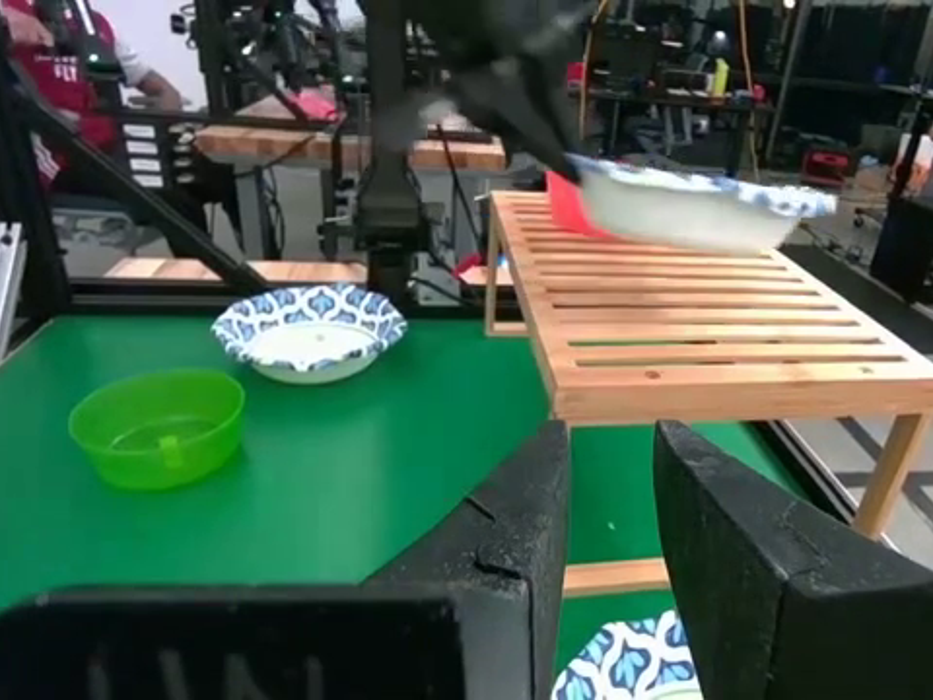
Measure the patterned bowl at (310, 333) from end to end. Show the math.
True span ≈ 15.8 cm
Opposite edges: (223, 342), (405, 327)
Span in the image = sqrt((405 - 223)^2 + (342 - 327)^2) = 183 px
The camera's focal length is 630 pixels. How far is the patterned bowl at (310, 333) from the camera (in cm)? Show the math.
Distance = focal length * true span / span in the image = 630 * 15.8 / 183 = 54.4 cm
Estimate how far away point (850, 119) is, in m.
2.235
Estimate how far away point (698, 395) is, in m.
0.337
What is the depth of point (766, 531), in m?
0.068
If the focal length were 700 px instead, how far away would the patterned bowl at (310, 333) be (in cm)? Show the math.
Distance = focal length * true span / span in the image = 700 * 15.8 / 183 = 60.4 cm
